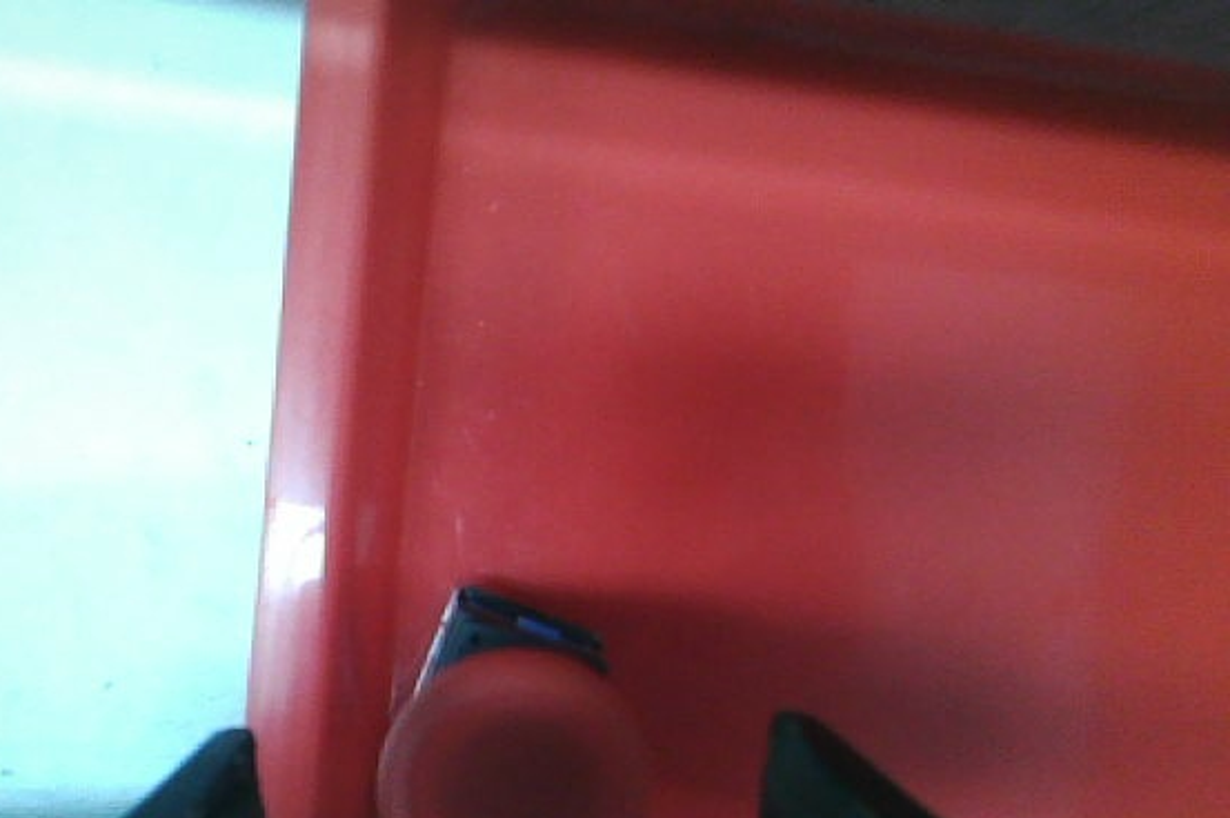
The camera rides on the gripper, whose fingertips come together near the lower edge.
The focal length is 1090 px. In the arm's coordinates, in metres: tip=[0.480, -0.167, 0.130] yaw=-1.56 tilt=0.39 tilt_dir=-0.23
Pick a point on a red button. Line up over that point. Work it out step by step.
Red button: pixel (514, 796)
Where the gripper would land: (518, 756)
Error right in the image ≈ -0.001 m
Error up in the image ≈ -0.005 m
Image right, in the arm's axes = (cos(yaw), sin(yaw)) = (cos(-1.56), sin(-1.56)) = (0.011, -1.000)
Image up, in the arm's axes = (-sin(yaw), cos(yaw)) = (1.000, 0.011)
Move = error right × image right + error up × image up = -0.001 × (0.011, -1.000) + (-0.005) × (1.000, 0.011) = (-0.005, 0.001) m
New position = tip + move = (0.480, -0.167) + (-0.005, 0.001) = (0.475, -0.166) m
Length of the move = √((-0.005)² + 0.001²) = 0.005 m
Already lined up (within 0.02 m)? 0.005 < 0.02, so yes
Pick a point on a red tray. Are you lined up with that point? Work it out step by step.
Red tray: pixel (875, 401)
Where the gripper would land: (518, 756)
Error right in the image ≈ 0.081 m
Error up in the image ≈ 0.054 m
Image right, in the arm's axes = (cos(yaw), sin(yaw)) = (cos(-1.56), sin(-1.56)) = (0.011, -1.000)
Image up, in the arm's axes = (-sin(yaw), cos(yaw)) = (1.000, 0.011)
Move = error right × image right + error up × image up = 0.081 × (0.011, -1.000) + 0.054 × (1.000, 0.011) = (0.055, -0.080) m
New position = tip + move = (0.480, -0.167) + (0.055, -0.080) = (0.535, -0.247) m
Length of the move = √(0.055² + (-0.080)²) = 0.097 m
Lined up (within 0.02 m)? 0.097 ≥ 0.02, so no
